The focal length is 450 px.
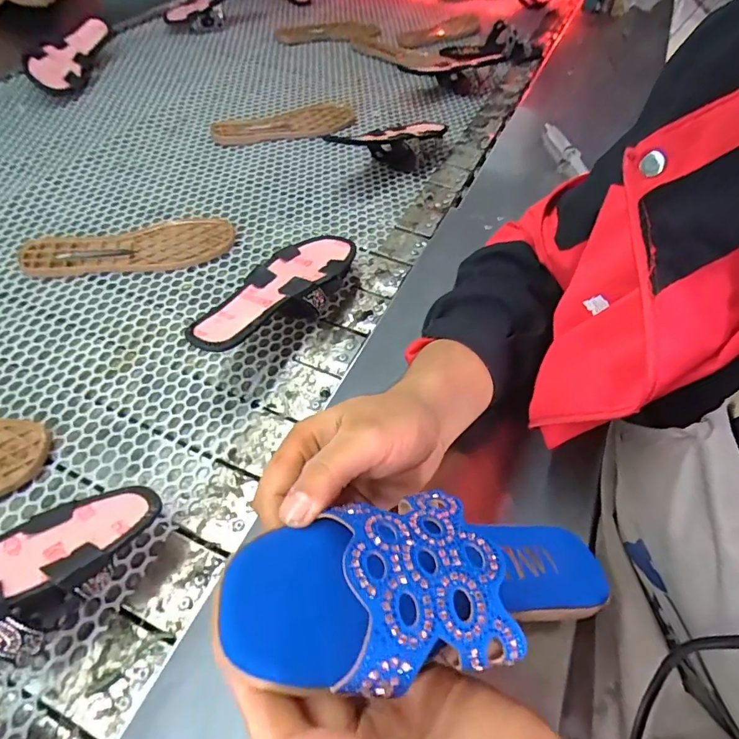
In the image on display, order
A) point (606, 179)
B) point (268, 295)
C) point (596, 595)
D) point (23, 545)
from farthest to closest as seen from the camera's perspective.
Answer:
point (268, 295) > point (606, 179) > point (23, 545) > point (596, 595)

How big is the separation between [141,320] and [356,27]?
2.980 feet

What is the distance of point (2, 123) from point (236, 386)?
2.308ft

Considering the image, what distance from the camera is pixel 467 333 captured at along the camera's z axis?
36.4cm

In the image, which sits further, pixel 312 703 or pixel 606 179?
pixel 606 179

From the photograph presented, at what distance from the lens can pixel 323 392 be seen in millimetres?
461

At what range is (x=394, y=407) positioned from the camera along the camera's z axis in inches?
10.87

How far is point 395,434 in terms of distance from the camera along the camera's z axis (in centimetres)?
26.2

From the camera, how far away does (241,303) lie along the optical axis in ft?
1.507

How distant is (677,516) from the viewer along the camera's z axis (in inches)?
10.07

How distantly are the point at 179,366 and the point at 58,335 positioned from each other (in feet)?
0.472

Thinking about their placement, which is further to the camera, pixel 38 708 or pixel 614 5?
pixel 614 5

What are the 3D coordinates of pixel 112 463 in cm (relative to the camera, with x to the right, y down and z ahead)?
(-23.0, 8.4, 40.7)

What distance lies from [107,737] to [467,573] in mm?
273

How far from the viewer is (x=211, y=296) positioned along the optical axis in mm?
539

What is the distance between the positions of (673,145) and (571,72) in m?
0.890

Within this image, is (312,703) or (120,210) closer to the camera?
(312,703)

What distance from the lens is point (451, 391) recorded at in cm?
32.5

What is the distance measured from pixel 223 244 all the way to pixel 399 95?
480 mm

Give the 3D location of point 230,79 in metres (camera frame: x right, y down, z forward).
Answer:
(-0.246, -0.510, 0.801)

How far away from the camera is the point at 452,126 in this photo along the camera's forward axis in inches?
30.29

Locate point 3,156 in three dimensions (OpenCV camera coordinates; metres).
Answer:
(-0.567, -0.330, 0.704)

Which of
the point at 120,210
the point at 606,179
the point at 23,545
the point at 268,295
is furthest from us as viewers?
the point at 120,210
